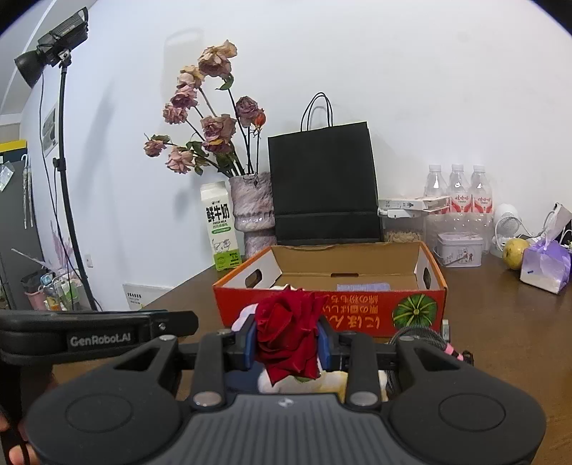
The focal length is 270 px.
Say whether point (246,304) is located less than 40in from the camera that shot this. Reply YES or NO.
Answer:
YES
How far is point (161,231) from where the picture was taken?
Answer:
I'd estimate 38.8in.
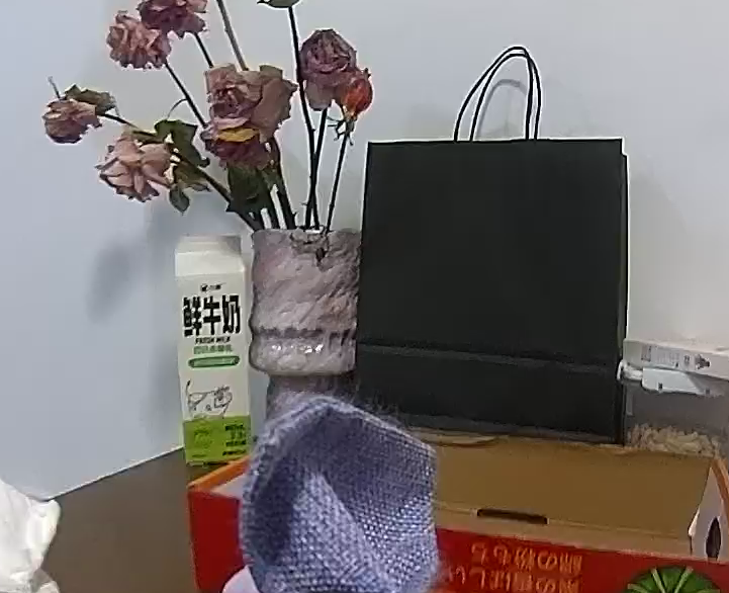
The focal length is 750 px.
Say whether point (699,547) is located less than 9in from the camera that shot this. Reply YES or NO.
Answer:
NO
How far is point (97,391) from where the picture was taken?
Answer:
I'd estimate 40.4in.
